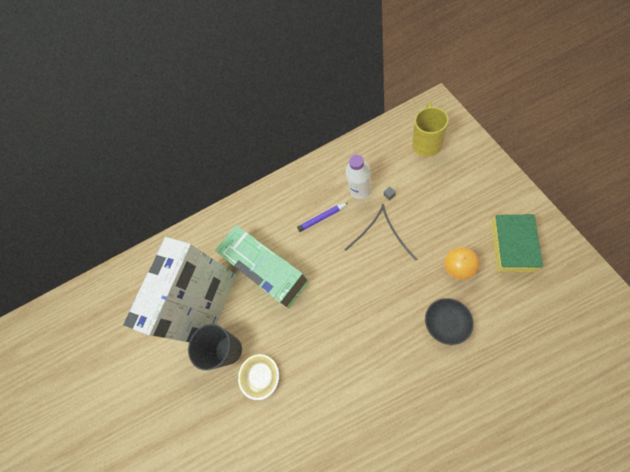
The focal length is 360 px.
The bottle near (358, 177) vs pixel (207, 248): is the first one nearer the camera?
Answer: yep
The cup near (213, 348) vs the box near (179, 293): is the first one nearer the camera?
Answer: nope
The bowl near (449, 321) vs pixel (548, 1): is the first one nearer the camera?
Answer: yep
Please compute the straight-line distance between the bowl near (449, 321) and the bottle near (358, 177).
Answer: The estimated distance from the bottle near (358, 177) to the bowl near (449, 321) is 0.340 m.
